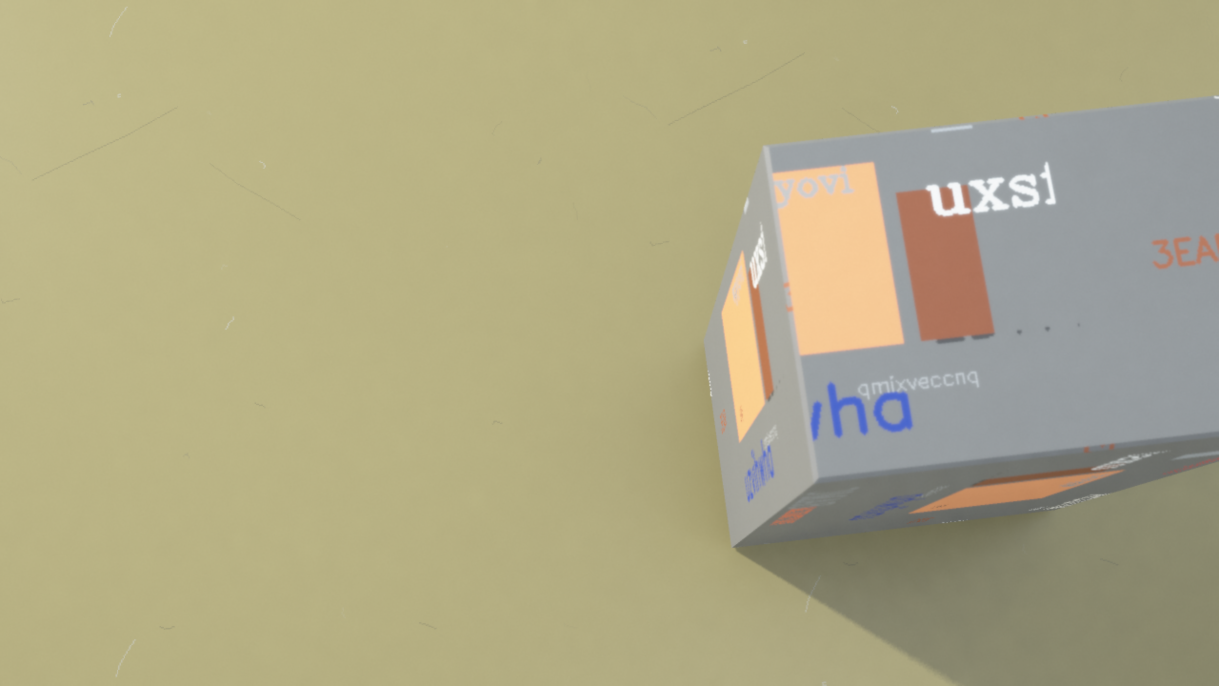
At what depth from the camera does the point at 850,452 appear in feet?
0.718

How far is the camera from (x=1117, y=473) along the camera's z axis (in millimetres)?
270

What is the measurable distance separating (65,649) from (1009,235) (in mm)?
277

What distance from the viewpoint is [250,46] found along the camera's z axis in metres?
0.403

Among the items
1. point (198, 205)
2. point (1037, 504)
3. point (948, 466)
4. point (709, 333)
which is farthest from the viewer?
point (198, 205)

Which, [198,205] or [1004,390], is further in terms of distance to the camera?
[198,205]

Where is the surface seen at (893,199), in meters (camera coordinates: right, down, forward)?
(0.049, -0.025, 0.228)

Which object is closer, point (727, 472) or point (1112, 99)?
point (727, 472)

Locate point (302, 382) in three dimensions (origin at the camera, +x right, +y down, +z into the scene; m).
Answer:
(-0.088, 0.011, 0.380)

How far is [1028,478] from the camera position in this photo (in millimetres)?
258

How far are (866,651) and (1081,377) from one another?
0.162 meters

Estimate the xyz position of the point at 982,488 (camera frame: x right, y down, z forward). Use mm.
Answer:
(75, 29, 268)

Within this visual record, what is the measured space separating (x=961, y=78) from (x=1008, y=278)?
192 millimetres

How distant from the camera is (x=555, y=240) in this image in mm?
389

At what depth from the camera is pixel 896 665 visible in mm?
363

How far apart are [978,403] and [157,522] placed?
0.244m

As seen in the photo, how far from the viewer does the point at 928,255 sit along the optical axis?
22.6 centimetres

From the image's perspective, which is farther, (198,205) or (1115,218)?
(198,205)

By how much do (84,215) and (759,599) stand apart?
22.5 cm

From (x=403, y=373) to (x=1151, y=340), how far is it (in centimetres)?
21.8

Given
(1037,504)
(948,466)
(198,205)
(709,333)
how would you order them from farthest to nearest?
(198,205), (709,333), (1037,504), (948,466)

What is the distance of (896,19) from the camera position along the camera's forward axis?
1.327 feet

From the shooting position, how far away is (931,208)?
0.748ft
